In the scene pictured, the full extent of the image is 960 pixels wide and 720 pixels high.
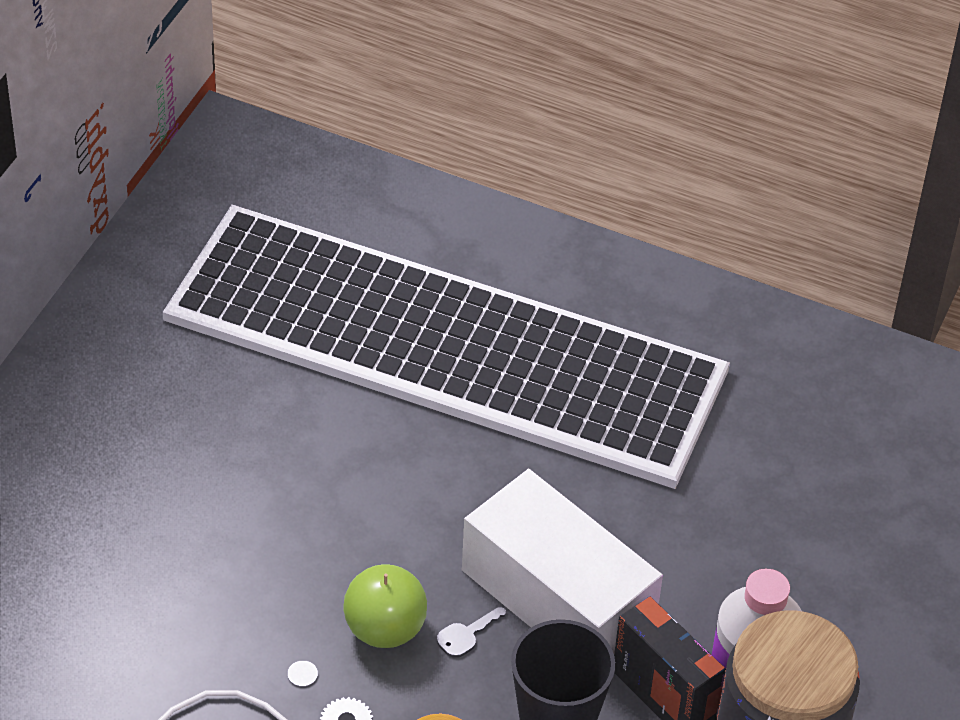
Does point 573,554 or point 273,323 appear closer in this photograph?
point 573,554

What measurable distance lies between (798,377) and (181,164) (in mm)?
551

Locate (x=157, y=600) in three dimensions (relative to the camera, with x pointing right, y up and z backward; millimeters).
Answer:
(-237, -177, -2040)

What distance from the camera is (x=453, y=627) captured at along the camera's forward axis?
6.658ft

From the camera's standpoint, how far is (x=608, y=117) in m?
3.48

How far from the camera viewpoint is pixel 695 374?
2.18 m

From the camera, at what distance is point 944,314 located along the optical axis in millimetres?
3252

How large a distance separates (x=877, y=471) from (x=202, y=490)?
0.52 m

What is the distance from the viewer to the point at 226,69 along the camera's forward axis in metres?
3.51

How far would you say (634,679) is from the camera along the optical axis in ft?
6.53

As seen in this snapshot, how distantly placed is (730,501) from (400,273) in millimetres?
335

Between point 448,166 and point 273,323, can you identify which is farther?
point 448,166

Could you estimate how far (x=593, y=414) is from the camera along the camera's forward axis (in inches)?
84.62

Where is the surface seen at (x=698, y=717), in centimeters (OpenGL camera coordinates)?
(15.4, -25.3, -195.8)

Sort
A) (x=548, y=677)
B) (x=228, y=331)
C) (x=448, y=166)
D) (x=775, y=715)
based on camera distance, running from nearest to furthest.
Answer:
(x=775, y=715) → (x=548, y=677) → (x=228, y=331) → (x=448, y=166)

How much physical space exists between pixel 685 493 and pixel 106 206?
53.8 cm

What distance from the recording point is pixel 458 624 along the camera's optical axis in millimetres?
2031
